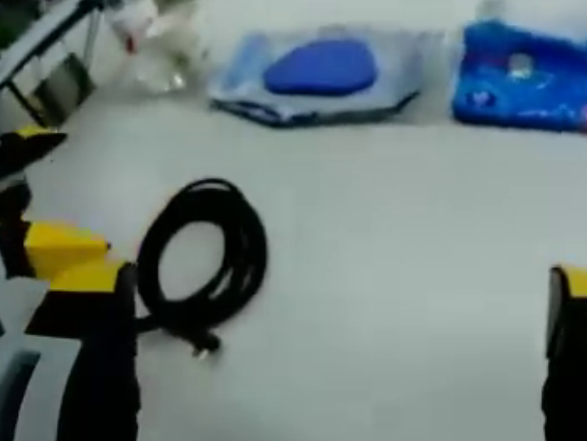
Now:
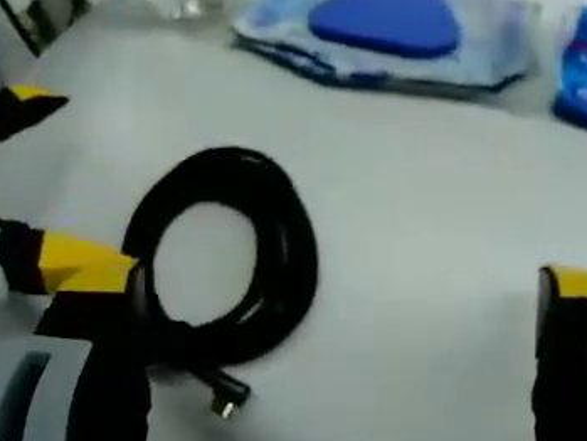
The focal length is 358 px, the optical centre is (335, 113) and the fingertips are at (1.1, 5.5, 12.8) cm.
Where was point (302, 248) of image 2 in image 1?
[257, 241]
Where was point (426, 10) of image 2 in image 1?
[351, 56]
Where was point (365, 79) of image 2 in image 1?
[303, 119]
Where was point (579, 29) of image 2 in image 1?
[467, 44]
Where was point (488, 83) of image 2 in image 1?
[391, 105]
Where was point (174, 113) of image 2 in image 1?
[166, 164]
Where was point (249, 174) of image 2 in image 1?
[218, 196]
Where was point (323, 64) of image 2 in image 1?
[272, 112]
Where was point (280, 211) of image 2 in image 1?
[241, 220]
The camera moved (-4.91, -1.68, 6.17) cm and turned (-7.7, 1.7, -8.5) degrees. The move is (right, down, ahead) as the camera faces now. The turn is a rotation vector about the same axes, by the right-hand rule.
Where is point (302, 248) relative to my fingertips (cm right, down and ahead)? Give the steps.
Same point in image 1: (257, 241)
Lens distortion: small
With the camera's turn undone = (257, 241) rotated by (7.7, -1.7, 8.5) degrees = (235, 177)
Shift in y = 177 - 248 = -71 px
Pixels from centre = 177 - 113 = 64 px
Depth = (focal length * move down - pixels from centre * move ahead) / shift = (358 * (-1.68) - 64 * 6.17) / (-71) = (-601.44 - 394.88) / (-71) = -996.32 / (-71) = 14.0 cm
Right of the camera ~ -1.4 cm
Down from the camera ~ 5.6 cm
From the fingertips = (right, down, depth) - fingertips = (-1.4, 5.6, 14.0) - (1.1, 5.5, 12.8) = (-2.5, 0.1, 1.2) cm
Between the fingers? maybe
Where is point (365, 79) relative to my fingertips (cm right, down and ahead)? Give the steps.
Same point in image 1: (303, 119)
Lens distortion: small
With the camera's turn undone = (303, 119) rotated by (7.7, -1.7, 8.5) degrees = (295, 65)
Shift in x = 295 - 365 = -70 px
Pixels from centre = 295 - 335 = -40 px
Depth = (focal length * move right - pixels from centre * move ahead) / shift = (358 * (-4.91) - (-40) * 6.17) / (-70) = (-1757.78 - (-246.8)) / (-70) = -1510.98 / (-70) = 21.6 cm
Right of the camera = (x - centre x) * depth / focal length = (365 - 335) * 21.6 / 358 = 1.8 cm
Down from the camera = (y - centre y) * depth / focal length = (79 - 113) * 21.6 / 358 = -2.1 cm
From the fingertips = (right, down, depth) - fingertips = (1.8, -2.1, 21.6) - (1.1, 5.5, 12.8) = (0.7, -7.6, 8.8) cm
Between the fingers? no
